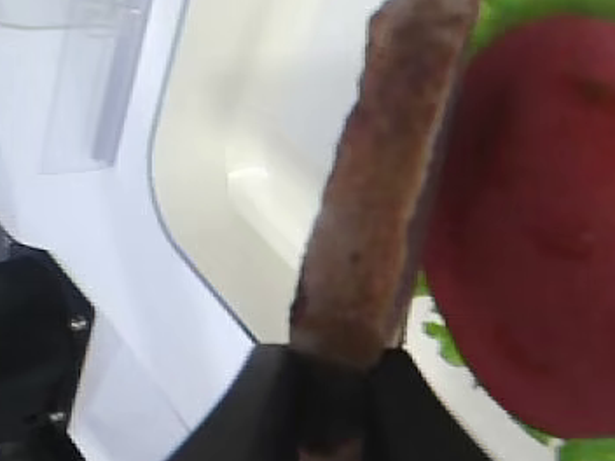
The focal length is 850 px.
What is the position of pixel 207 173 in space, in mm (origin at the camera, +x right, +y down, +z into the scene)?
(-34, -19, 293)

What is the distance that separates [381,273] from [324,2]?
153 mm

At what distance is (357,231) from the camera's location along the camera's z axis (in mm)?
111

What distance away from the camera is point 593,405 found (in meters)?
0.17

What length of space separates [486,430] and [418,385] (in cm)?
13.7

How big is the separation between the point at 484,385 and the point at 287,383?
0.10 m

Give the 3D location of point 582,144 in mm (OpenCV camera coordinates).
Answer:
(52, -16, 160)

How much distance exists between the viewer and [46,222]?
421mm

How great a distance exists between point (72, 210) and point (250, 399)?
317 millimetres

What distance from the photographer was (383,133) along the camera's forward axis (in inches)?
4.37

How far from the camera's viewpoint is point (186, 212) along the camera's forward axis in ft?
0.95

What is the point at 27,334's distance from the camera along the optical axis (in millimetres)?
441

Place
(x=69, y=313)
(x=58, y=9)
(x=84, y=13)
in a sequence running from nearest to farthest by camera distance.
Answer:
1. (x=84, y=13)
2. (x=58, y=9)
3. (x=69, y=313)

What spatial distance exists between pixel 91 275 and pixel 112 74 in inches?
4.17

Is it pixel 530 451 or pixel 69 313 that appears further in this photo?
pixel 69 313

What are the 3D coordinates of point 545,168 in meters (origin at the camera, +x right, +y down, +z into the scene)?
(0.047, -0.012, 0.166)

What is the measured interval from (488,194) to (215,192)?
0.14 meters

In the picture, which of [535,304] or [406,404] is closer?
[406,404]

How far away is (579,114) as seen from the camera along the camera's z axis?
0.16 metres

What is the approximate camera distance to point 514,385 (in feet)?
0.60

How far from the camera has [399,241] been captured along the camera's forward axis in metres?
0.11

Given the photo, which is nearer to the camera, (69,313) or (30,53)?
(30,53)

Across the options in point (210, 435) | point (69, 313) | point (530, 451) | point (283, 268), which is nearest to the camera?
point (210, 435)
